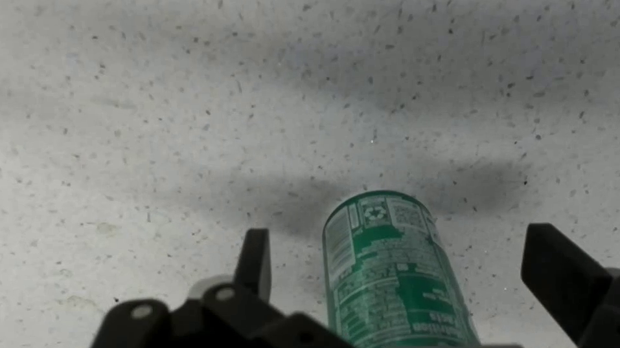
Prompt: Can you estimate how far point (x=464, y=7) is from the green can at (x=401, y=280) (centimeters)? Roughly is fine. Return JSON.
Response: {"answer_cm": 10}

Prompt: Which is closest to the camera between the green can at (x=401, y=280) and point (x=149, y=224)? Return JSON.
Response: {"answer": "green can at (x=401, y=280)"}

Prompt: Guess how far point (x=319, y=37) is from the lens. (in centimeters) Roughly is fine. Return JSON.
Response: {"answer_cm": 18}

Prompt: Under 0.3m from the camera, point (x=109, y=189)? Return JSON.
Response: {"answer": true}

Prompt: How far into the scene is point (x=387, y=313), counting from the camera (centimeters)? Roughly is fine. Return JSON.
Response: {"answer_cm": 16}

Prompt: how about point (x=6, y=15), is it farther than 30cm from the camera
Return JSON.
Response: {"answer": false}

